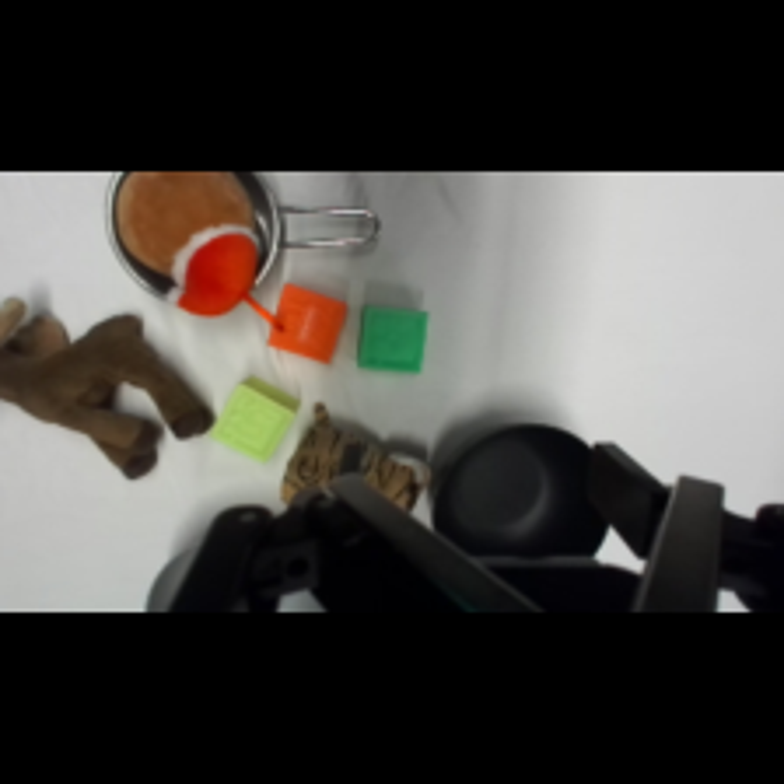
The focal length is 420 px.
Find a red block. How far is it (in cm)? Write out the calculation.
Location: (309, 323)
Opposite edges: (297, 352), (317, 292)
Size in the image = √((317 - 297)² + (352 - 292)²) = 63 px
Real size ≈ 5.3 cm
Depth = focal length · real size / size in the image = 420 · 5.3 / 63 = 35.3 cm
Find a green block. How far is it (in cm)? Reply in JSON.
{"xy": [393, 337], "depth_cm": 38.2}
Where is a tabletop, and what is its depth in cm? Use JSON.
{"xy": [596, 299], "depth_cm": 43.0}
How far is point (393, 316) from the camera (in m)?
0.378
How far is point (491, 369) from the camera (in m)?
0.433
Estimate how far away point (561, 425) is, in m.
0.452
